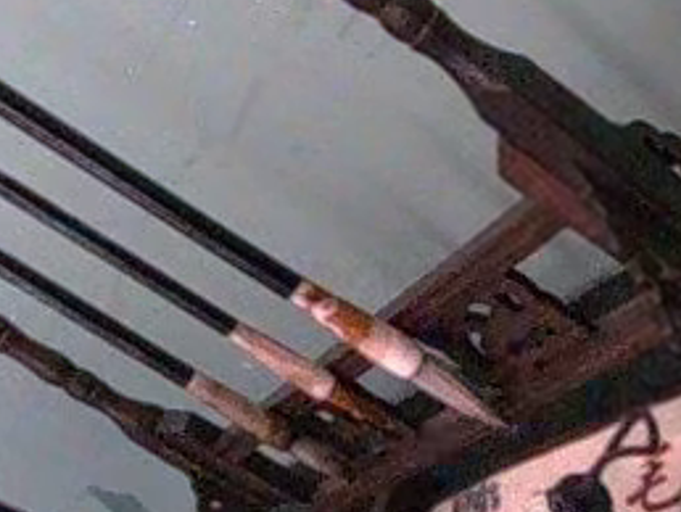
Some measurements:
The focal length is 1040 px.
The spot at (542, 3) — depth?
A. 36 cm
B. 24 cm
A
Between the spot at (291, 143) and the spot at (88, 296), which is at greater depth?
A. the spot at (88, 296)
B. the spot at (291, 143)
A
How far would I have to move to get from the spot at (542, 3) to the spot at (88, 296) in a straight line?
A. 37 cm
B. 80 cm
A
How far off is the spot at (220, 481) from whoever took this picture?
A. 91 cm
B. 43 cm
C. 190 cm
B
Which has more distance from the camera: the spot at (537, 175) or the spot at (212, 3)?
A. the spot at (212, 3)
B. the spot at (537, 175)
A
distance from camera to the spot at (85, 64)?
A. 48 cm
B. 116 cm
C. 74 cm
A
